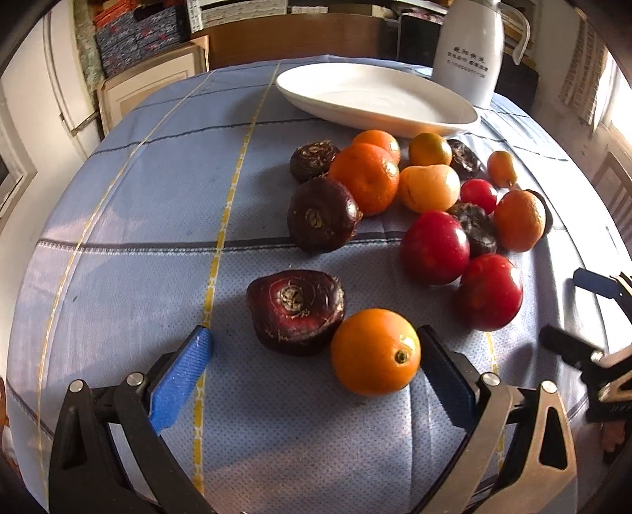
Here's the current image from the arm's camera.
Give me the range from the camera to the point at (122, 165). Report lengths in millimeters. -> Looks like 208 mm.
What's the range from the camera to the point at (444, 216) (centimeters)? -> About 11.2 cm from the camera.
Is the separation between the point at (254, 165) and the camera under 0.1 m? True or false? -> False
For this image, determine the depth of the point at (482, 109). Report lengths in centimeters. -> It's about 32.7 cm away.
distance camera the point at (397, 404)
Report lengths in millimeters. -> Roughly 94 mm from the viewpoint.
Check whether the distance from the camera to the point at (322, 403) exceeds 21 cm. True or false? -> False
